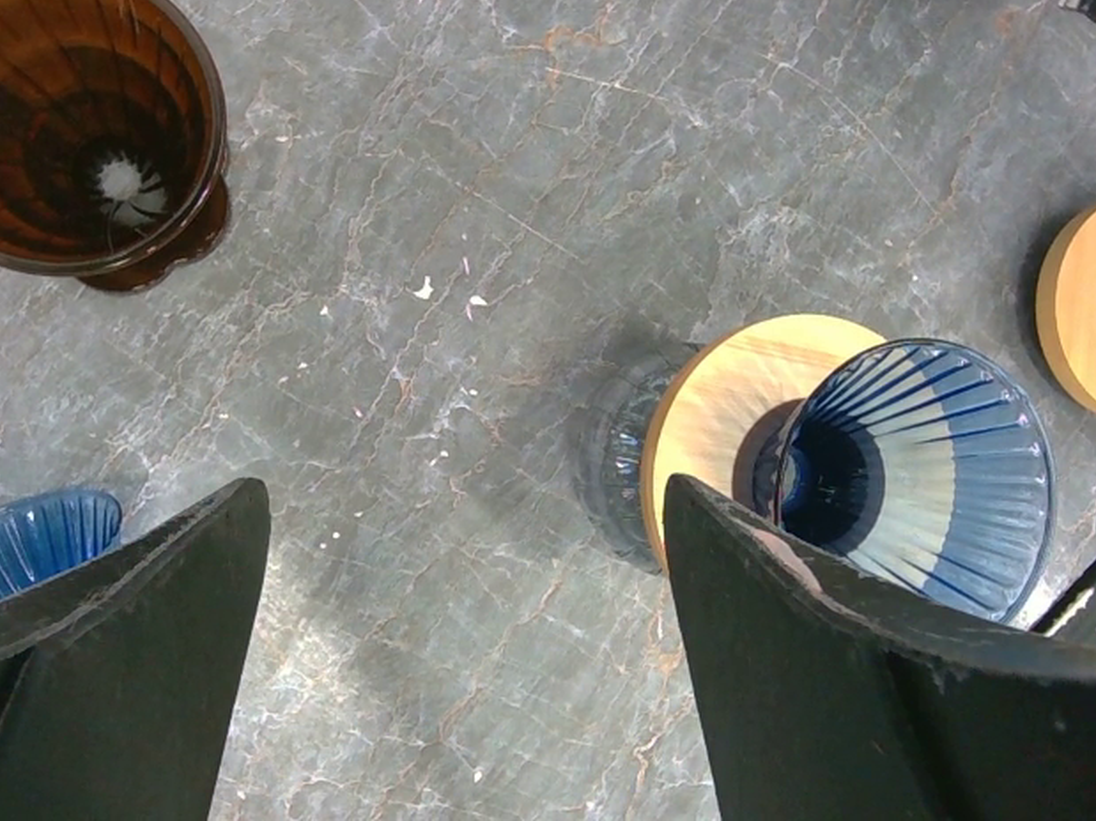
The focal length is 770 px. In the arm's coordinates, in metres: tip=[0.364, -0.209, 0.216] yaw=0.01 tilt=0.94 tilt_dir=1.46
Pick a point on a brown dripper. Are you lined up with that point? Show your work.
Brown dripper: pixel (52, 121)
Going straight down, the gripper lands at: (394, 458)
Gap right in the image ≈ -0.134 m
Gap up in the image ≈ 0.133 m
Image right, in the arm's axes = (cos(yaw), sin(yaw)) = (cos(0.01), sin(0.01)) = (1.000, 0.010)
Image up, in the arm's axes = (-sin(yaw), cos(yaw)) = (-0.010, 1.000)
Move = gap right · image right + gap up · image up = -0.134 · (1.000, 0.010) + 0.133 · (-0.010, 1.000) = (-0.135, 0.132) m
Target = tip + move = (0.364, -0.209) + (-0.135, 0.132) = (0.229, -0.077) m
Length of the move = √((-0.135)² + 0.132²) = 0.189 m
Lined up (within 0.02 m)? 0.189 ≥ 0.02, so no
